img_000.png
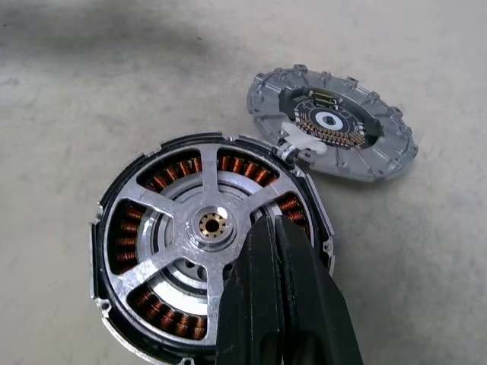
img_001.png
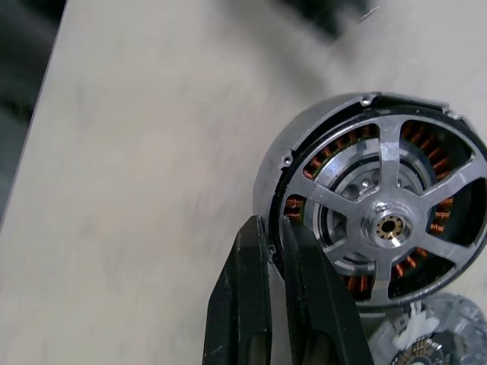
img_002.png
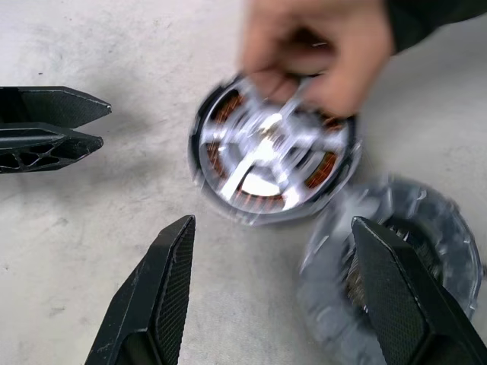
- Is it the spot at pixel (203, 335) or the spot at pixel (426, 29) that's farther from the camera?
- the spot at pixel (203, 335)
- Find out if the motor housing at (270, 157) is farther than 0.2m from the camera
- no
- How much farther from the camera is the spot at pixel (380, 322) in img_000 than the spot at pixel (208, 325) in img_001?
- 0.051m
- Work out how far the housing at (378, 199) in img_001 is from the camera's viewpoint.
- 0.091m
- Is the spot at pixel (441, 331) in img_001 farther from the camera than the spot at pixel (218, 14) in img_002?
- no
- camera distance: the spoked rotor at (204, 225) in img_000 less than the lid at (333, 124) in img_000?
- yes
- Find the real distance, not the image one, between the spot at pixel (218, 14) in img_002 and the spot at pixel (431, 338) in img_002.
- 0.300m
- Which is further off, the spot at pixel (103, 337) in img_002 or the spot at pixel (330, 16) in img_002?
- the spot at pixel (330, 16) in img_002
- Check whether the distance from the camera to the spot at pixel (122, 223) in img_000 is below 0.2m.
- yes
